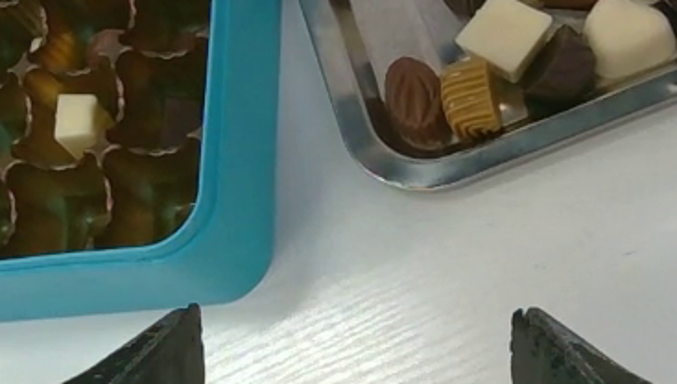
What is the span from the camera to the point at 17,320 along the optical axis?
33.8cm

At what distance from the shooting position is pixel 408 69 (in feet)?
1.035

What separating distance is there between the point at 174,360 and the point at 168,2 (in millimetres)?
249

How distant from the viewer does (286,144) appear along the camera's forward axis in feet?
1.106

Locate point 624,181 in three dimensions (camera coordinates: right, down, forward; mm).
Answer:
(105, -4, 288)

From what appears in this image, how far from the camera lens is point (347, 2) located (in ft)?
1.155

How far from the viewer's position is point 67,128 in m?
0.327

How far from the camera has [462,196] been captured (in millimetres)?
305

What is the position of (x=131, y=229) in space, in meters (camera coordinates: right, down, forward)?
(-0.079, 0.015, 0.307)

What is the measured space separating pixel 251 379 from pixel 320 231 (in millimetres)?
63

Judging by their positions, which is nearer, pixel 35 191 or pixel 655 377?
pixel 655 377

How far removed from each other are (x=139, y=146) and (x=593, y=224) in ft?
0.571

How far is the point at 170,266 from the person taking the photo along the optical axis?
0.898ft

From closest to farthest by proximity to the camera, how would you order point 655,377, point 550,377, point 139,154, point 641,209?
point 550,377 < point 655,377 < point 641,209 < point 139,154

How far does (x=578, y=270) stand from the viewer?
0.280m

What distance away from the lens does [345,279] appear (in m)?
0.305

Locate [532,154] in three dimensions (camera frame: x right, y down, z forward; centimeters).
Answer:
(7.1, -1.4, 29.1)

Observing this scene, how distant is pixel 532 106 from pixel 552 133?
0.017 meters

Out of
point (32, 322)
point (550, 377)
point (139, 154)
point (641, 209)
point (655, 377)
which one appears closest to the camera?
point (550, 377)

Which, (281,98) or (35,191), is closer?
(35,191)

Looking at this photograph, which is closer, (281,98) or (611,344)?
(611,344)

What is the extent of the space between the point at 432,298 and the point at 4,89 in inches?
8.00

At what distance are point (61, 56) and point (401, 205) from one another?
168 millimetres
